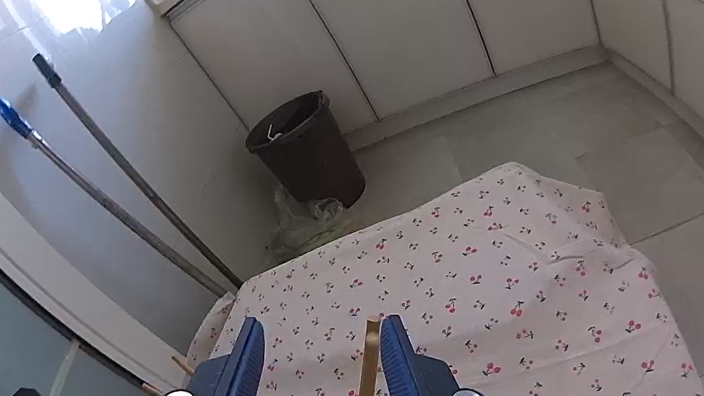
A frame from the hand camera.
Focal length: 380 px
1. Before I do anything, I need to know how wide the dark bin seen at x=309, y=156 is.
It measures about 0.211 m.
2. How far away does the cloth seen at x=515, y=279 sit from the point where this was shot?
Around 0.371 m.
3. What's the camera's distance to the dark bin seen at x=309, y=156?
Around 0.967 m.
